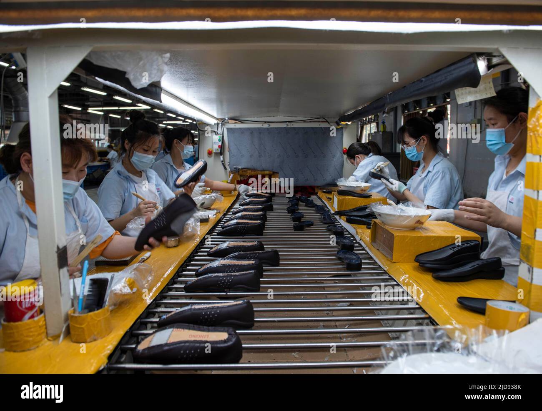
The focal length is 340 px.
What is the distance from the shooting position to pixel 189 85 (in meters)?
2.64

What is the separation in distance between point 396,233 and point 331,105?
105 inches

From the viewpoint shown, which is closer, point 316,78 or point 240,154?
point 316,78

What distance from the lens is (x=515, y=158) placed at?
5.91 ft

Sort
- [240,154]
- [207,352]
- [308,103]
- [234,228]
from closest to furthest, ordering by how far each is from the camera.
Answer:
[207,352], [234,228], [308,103], [240,154]

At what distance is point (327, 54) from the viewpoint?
6.03ft

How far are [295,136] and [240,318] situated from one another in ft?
15.0

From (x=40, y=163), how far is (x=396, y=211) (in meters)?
1.57

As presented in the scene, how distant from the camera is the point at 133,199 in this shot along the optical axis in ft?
8.66

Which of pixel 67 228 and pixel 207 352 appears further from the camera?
pixel 67 228

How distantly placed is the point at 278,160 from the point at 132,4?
4.65 metres

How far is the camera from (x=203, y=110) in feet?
14.4

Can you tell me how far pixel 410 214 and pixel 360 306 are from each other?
589mm

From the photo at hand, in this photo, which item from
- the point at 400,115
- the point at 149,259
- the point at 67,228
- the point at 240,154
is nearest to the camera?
the point at 67,228

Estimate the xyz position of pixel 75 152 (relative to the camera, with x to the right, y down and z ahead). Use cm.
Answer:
(-84, -23, 147)

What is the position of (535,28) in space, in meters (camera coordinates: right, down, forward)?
(0.74, -0.50, 0.96)

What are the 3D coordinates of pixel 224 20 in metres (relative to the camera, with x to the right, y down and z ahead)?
(-0.13, -0.50, 0.93)

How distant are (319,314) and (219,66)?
178cm

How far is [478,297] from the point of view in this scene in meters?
1.29

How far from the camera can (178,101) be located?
3309 millimetres

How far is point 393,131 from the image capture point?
7.89 metres

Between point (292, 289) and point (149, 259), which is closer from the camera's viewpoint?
point (149, 259)

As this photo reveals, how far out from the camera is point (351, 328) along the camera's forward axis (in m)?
1.24
